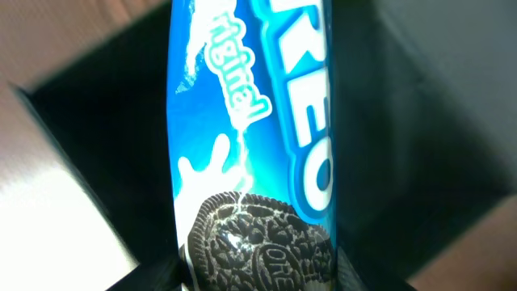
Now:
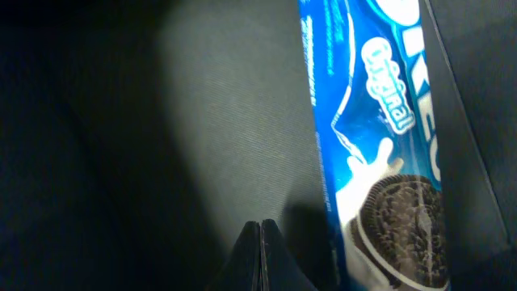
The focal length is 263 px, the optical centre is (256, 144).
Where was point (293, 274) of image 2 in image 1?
on the gripper
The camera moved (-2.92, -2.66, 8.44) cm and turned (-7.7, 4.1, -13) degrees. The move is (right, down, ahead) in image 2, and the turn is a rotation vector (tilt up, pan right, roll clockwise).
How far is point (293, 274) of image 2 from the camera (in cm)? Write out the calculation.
Match in image 1: it moves with the camera, so can't triangulate
Depth by eye ≈ 6.2 cm
